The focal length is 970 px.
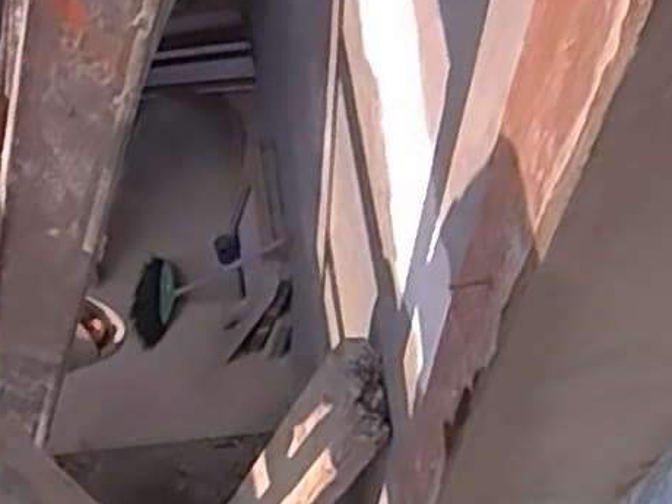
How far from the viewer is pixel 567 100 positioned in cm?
41.9

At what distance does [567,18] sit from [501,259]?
17.3cm

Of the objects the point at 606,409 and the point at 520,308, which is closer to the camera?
the point at 520,308

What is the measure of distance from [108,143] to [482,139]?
0.777 feet

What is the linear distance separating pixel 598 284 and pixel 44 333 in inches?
20.04

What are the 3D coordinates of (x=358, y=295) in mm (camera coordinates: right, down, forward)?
(33, 67, 1534)

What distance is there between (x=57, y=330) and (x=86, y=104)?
0.31m

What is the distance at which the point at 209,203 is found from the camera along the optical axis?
9.677 feet

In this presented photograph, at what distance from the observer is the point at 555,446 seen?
0.67m

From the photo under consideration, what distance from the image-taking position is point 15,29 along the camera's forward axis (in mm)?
817

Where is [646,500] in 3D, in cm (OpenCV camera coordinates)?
(14.4, 11.6, 47.7)

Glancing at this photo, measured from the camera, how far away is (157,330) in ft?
9.40

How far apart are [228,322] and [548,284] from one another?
7.555 ft

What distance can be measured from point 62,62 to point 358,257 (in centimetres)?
100.9

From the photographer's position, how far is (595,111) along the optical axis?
383mm

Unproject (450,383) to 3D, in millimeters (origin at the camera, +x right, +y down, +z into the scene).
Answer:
(79, 92, 701)

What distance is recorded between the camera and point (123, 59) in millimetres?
549

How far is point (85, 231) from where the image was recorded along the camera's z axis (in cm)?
68.6

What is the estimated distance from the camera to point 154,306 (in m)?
2.88
